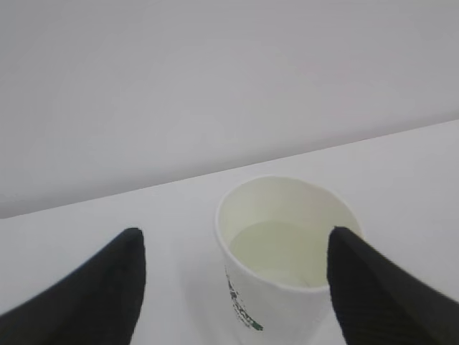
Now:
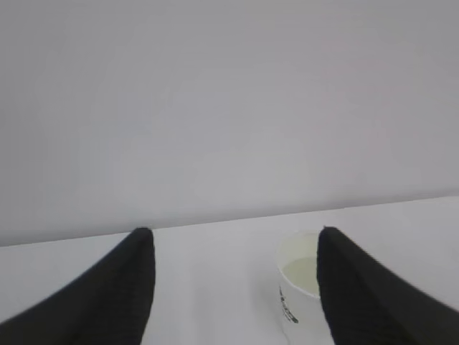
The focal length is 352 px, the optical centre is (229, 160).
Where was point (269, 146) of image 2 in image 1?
[191, 75]
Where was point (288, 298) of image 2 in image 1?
[241, 292]
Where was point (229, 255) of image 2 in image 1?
[148, 236]
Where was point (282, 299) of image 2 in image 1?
[234, 295]
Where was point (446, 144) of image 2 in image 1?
[409, 65]
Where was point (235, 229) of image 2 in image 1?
[156, 199]
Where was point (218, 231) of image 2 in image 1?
[131, 205]
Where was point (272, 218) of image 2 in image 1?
[205, 179]
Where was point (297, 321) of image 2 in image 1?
[260, 328]
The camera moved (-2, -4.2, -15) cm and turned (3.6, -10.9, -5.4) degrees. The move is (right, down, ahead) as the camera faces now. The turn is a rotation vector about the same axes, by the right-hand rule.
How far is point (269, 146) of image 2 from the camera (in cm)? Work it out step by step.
Match in image 1: (191, 75)
Lens distortion: small
Without the rotation = (191, 75) rotated by (-3.6, 10.9, 5.4) degrees = (265, 98)
Shift in y = 98 - 146 = -48 px
Pixels from centre = 98 - 160 = -62 px
Depth = (focal length · move down - pixels from centre · move ahead) / shift = (352 · (-4.2) - (-62) · (-15)) / (-48) = (-1478.4 - 930) / (-48) = -2408.4 / (-48) = 50.2 cm
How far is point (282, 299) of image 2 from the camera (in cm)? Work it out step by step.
Match in image 1: (234, 295)
Lens distortion: small
Without the rotation = (234, 295) rotated by (-3.6, 10.9, 5.4) degrees = (288, 327)
Shift in y = 327 - 299 = 28 px
Pixels from centre = 327 - 160 = 167 px
Depth = (focal length · move down - pixels from centre · move ahead) / shift = (352 · (-4.2) - 167 · (-15)) / 28 = (-1478.4 - (-2505)) / 28 = 1026.6 / 28 = 36.7 cm
